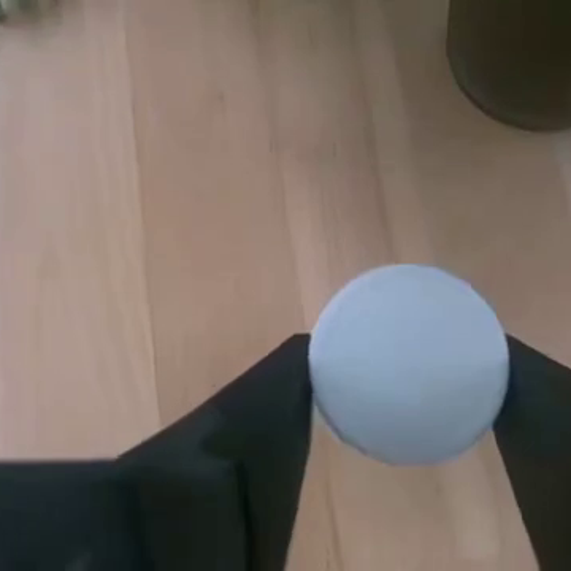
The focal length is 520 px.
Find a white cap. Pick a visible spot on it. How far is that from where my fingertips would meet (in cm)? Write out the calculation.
Where the fingertips would meet: pixel (394, 373), depth ≈ 10.9 cm
White cap: pixel (408, 364), depth ≈ 9.0 cm
Ahead = object depth − fingertip depth = 9.0 − 10.9 = -1.9 cm
Right of the fingertips ≈ 0.1 cm
Down from the fingertips ≈ -0.5 cm
Distance = √(ahead² + right² + down²) = √((-1.9)² + 0.1² + (-0.5)²) = 2.0 cm
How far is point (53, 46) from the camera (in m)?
0.179
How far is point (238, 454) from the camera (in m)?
0.063
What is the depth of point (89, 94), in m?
0.175
